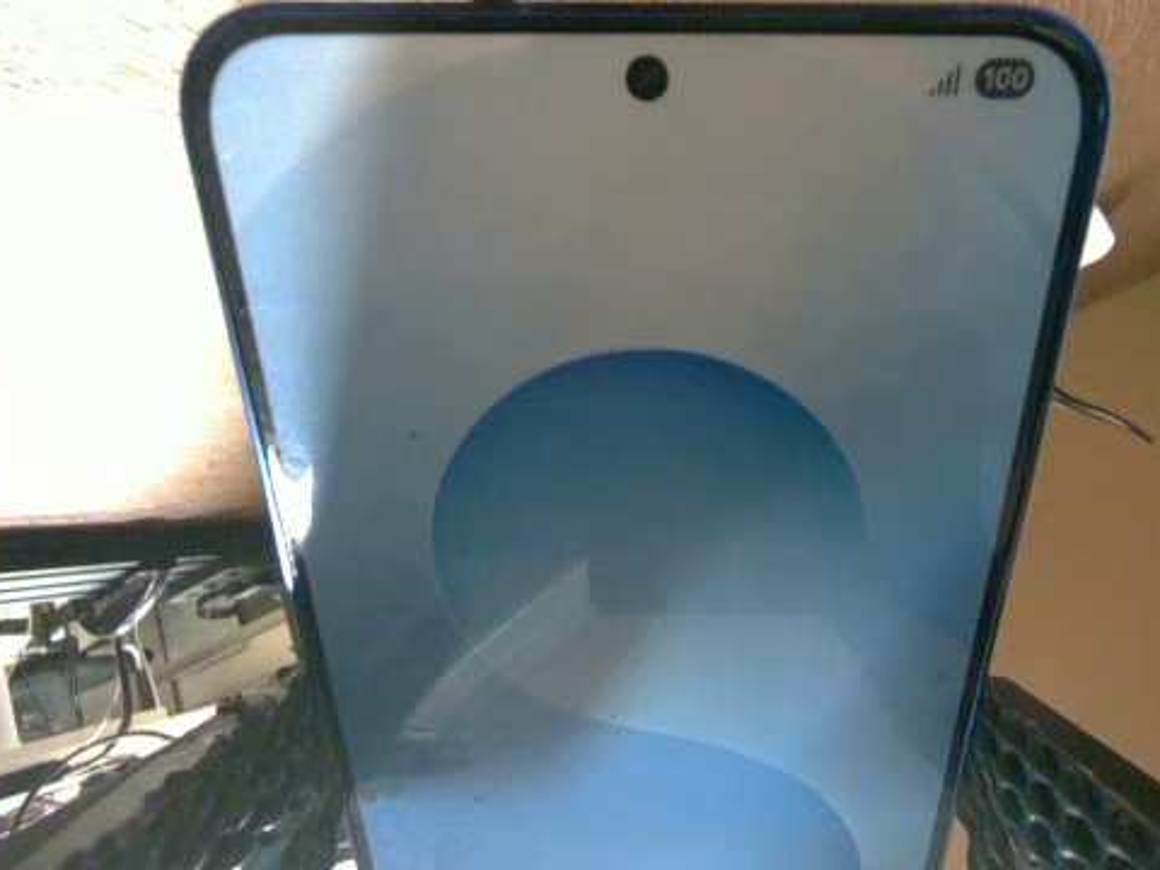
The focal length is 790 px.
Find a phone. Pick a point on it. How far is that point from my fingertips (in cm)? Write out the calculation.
Where the fingertips would meet: pixel (660, 714), depth ≈ 9.5 cm
Phone: pixel (648, 250), depth ≈ 6.6 cm
Ahead = object depth - fingertip depth = 6.6 - 9.5 = -2.9 cm
Right of the fingertips ≈ -0.1 cm
Down from the fingertips ≈ -4.9 cm
Distance = sqrt(ahead^2 + right^2 + down^2) = sqrt((-2.9)^2 + (-0.1)^2 + (-4.9)^2) = 5.7 cm
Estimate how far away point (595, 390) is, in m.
0.072
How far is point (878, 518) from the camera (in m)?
0.078
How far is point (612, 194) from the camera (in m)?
0.065
